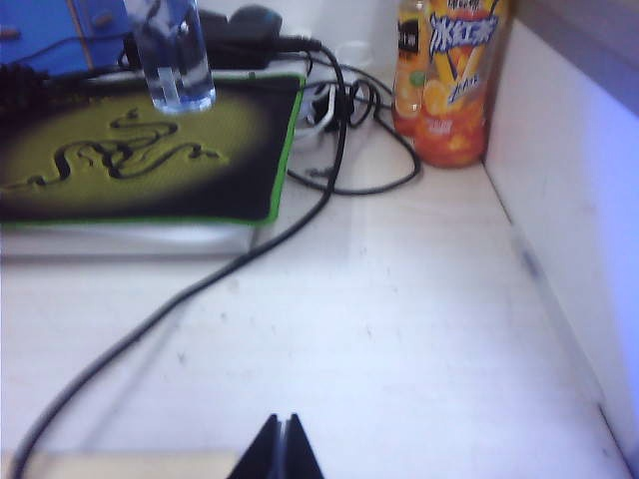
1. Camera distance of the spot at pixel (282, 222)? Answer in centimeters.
36.9
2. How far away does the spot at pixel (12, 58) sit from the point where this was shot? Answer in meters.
0.488
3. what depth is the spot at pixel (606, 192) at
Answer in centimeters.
23.5
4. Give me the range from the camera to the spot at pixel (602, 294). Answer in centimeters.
23.8
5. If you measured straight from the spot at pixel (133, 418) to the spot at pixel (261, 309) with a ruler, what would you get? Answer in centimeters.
9.4
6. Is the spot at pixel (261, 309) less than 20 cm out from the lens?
no
